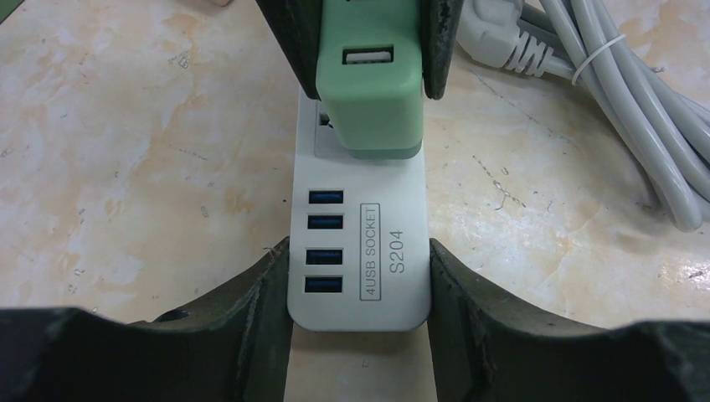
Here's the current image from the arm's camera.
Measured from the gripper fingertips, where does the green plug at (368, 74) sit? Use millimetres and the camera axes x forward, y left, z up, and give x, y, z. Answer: (-65, -2, 49)
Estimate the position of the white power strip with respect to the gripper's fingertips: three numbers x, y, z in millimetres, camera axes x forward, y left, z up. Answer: (-26, 1, -1)
